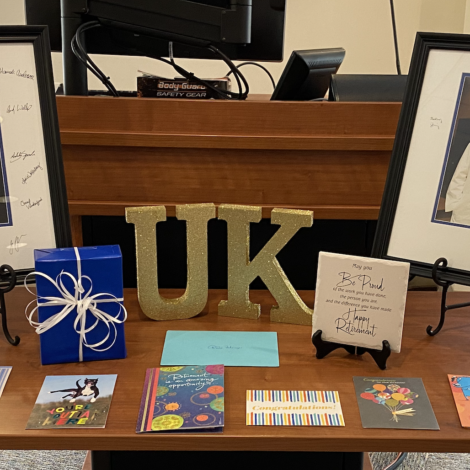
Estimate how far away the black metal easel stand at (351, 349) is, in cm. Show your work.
Edge pixels: (312, 342), (390, 353)
Real size ~ 13.1 cm
Size in pixels = sqrt((390 - 312)**2 + (353 - 342)**2) = 79 px
Focal length ~ 740 px
Depth = focal length * real size / size in pixels = 740 * 13.1 / 79 = 122.7 cm
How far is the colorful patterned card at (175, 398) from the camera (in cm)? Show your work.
Edge pixels: (141, 398), (224, 398)
Real size ~ 12.3 cm
Size in pixels = 224 - 141 = 83 px
Depth = focal length * real size / size in pixels = 740 * 12.3 / 83 = 109.7 cm
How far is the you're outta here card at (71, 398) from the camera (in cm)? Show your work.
Edge pixels: (26, 428), (116, 376)
Real size ~ 15.6 cm
Size in pixels = sqrt((116 - 26)**2 + (428 - 376)**2) = 104 px
Depth = focal length * real size / size in pixels = 740 * 15.6 / 104 = 111.0 cm
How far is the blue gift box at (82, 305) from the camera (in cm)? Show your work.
Edge pixels: (76, 247), (76, 361)
Real size ~ 18.2 cm
Size in pixels = 361 - 247 = 114 px
Depth = focal length * real size / size in pixels = 740 * 18.2 / 114 = 118.1 cm
